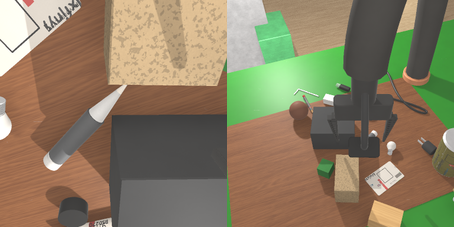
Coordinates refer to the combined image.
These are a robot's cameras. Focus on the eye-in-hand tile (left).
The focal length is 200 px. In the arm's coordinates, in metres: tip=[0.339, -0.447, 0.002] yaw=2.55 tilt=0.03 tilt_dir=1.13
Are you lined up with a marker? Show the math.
Marker: at (81, 131)
Going straight down, the gripper lands at: (97, 82)
Gap right in the picture: about -0.015 m
Gap up in the picture: about -0.037 m
Picture right, in the arm's axes = (cos(yaw), sin(yaw)) = (cos(2.55), sin(2.55)) = (-0.830, 0.558)
Picture up, in the arm's axes = (-sin(yaw), cos(yaw)) = (-0.558, -0.830)
Move = gap right * picture right + gap up * picture up = -0.015 * (-0.830, 0.558) + (-0.037) * (-0.558, -0.830) = (0.033, 0.022) m
New position = tip + move = (0.339, -0.447) + (0.033, 0.022) = (0.372, -0.425) m
Distance to move = sqrt(0.033^2 + 0.022^2) = 0.040 m
Lined up (within 0.02 m)? 0.040 >= 0.02, so no
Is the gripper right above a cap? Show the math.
Cap: at (73, 212)
Going straight down, the gripper lands at: (97, 82)
Gap right in the picture: about -0.031 m
Gap up in the picture: about -0.150 m
Picture right, in the arm's axes = (cos(yaw), sin(yaw)) = (cos(2.55), sin(2.55)) = (-0.830, 0.558)
Picture up, in the arm's axes = (-sin(yaw), cos(yaw)) = (-0.558, -0.830)
Move = gap right * picture right + gap up * picture up = -0.031 * (-0.830, 0.558) + (-0.150) * (-0.558, -0.830) = (0.109, 0.107) m
New position = tip + move = (0.339, -0.447) + (0.109, 0.107) = (0.448, -0.340) m
Distance to move = sqrt(0.109^2 + 0.107^2) = 0.153 m
Lined up (within 0.02 m)? 0.153 >= 0.02, so no
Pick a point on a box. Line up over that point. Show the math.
Box: at (184, 178)
Going straight down, the gripper lands at: (97, 82)
Gap right in the picture: about 0.049 m
Gap up in the picture: about -0.032 m
Picture right, in the arm's axes = (cos(yaw), sin(yaw)) = (cos(2.55), sin(2.55)) = (-0.830, 0.558)
Picture up, in the arm's axes = (-sin(yaw), cos(yaw)) = (-0.558, -0.830)
Move = gap right * picture right + gap up * picture up = 0.049 * (-0.830, 0.558) + (-0.032) * (-0.558, -0.830) = (-0.023, 0.054) m
New position = tip + move = (0.339, -0.447) + (-0.023, 0.054) = (0.316, -0.393) m
Distance to move = sqrt((-0.023)^2 + 0.054^2) = 0.059 m
Lined up before moving (within 0.02 m)? 0.059 >= 0.02, so no
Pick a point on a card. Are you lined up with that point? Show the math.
Card: at (8, 14)
Going straight down, the gripper lands at: (97, 82)
Gap right in the picture: about -0.061 m
Gap up in the picture: about 0.051 m
Picture right, in the arm's axes = (cos(yaw), sin(yaw)) = (cos(2.55), sin(2.55)) = (-0.830, 0.558)
Picture up, in the arm's axes = (-sin(yaw), cos(yaw)) = (-0.558, -0.830)
Move = gap right * picture right + gap up * picture up = -0.061 * (-0.830, 0.558) + 0.051 * (-0.558, -0.830) = (0.022, -0.076) m
New position = tip + move = (0.339, -0.447) + (0.022, -0.076) = (0.361, -0.523) m
Distance to move = sqrt(0.022^2 + (-0.076)^2) = 0.079 m
Lined up (within 0.02 m)? 0.079 >= 0.02, so no
